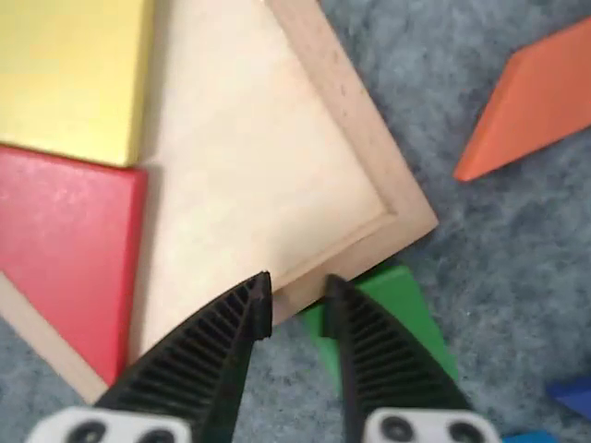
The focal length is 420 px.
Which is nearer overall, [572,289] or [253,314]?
[253,314]

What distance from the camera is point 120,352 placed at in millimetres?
136

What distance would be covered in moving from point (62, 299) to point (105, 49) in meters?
0.07

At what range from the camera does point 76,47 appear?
0.11 meters

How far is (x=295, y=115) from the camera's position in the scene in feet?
0.39

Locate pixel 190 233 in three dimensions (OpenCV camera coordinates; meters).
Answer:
(-0.031, 0.005, 0.129)

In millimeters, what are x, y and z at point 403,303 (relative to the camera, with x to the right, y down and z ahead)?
(33, 26, 125)

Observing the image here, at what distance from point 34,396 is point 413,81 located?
160 millimetres

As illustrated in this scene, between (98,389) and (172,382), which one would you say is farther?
(98,389)

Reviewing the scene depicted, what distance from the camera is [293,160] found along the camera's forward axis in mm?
121

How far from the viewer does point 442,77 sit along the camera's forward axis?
113mm

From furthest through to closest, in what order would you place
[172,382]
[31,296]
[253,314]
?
1. [31,296]
2. [253,314]
3. [172,382]

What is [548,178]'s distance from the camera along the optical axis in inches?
4.78

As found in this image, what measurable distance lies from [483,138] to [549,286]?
0.186 ft

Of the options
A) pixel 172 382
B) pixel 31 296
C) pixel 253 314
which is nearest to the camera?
pixel 172 382

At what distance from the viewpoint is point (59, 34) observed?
0.363 feet

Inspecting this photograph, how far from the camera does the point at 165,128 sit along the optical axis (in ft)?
0.40

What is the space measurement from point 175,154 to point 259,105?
0.094ft

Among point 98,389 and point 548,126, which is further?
point 98,389

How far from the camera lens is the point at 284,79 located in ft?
0.38

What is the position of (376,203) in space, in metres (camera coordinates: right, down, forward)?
(0.025, -0.004, 0.125)

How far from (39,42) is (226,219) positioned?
68mm

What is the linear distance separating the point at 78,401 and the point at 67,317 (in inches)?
1.46
